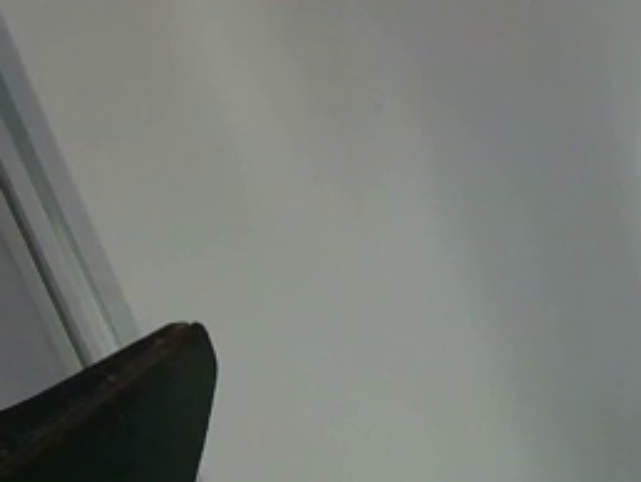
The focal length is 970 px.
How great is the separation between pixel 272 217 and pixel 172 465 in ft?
0.87

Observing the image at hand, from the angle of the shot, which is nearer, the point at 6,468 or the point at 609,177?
the point at 6,468

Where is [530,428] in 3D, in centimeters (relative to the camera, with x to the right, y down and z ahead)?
(8.7, 7.7, 39.3)

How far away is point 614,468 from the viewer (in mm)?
387

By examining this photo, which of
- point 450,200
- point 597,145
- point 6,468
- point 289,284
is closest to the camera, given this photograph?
point 6,468

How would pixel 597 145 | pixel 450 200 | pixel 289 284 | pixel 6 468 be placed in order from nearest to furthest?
1. pixel 6 468
2. pixel 597 145
3. pixel 450 200
4. pixel 289 284

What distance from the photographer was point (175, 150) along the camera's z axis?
0.40 meters

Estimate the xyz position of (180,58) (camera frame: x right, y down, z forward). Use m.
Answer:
(-0.053, -0.071, 0.391)

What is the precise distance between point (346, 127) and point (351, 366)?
10.1 cm

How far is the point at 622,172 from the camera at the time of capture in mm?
349

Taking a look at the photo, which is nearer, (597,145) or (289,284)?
(597,145)

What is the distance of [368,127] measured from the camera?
375mm

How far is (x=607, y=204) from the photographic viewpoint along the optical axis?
355 mm

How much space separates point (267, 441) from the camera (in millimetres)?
434

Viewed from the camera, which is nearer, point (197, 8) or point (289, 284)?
point (197, 8)

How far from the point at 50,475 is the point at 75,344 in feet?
1.27

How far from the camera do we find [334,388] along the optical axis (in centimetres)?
41.5

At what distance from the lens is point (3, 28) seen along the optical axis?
1.356ft

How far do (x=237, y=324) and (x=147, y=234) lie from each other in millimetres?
52

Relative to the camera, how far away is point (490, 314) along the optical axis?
0.38m

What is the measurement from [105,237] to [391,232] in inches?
4.87

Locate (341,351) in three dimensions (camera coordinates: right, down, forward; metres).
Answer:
(0.010, 0.046, 0.409)
